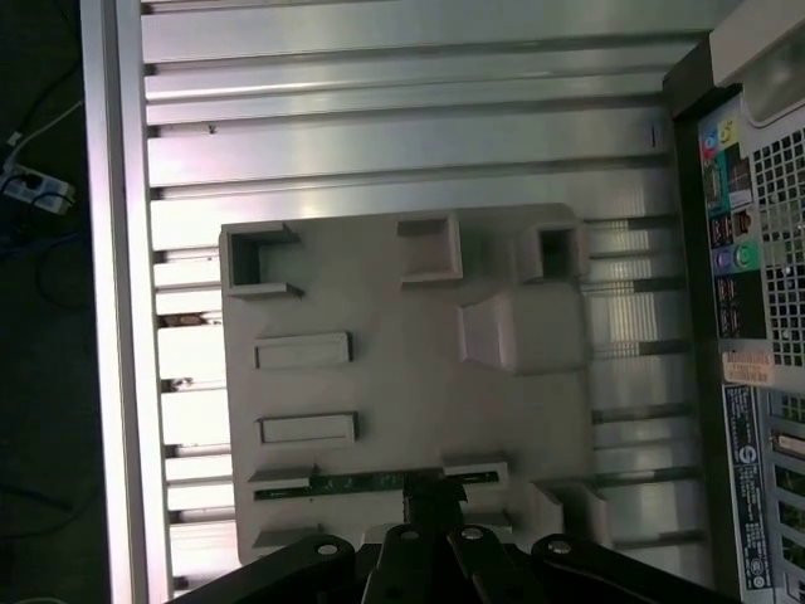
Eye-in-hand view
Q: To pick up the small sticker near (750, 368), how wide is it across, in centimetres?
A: about 1.8 cm
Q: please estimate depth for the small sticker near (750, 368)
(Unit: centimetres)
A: about 26.8 cm
